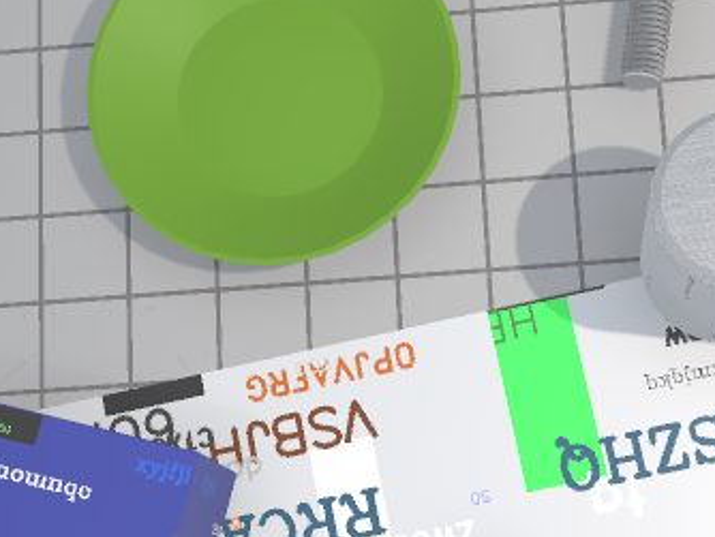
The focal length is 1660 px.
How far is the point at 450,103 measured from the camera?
2.464ft

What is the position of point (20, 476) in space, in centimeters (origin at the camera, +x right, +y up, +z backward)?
(-13.8, -8.5, -68.1)

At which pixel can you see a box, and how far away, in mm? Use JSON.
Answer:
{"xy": [63, 501], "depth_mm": 676}

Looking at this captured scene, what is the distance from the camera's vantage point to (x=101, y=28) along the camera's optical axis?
2.563 feet

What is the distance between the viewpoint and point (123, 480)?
675 millimetres

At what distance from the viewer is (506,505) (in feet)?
2.393

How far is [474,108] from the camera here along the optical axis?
775 mm

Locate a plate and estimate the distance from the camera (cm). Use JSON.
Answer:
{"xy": [272, 84], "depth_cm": 78.6}

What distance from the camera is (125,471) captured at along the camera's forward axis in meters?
0.675

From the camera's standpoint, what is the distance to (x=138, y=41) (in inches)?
30.99

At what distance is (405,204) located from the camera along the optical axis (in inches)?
29.23

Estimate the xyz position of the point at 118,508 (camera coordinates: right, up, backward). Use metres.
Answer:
(-0.097, -0.097, -0.672)
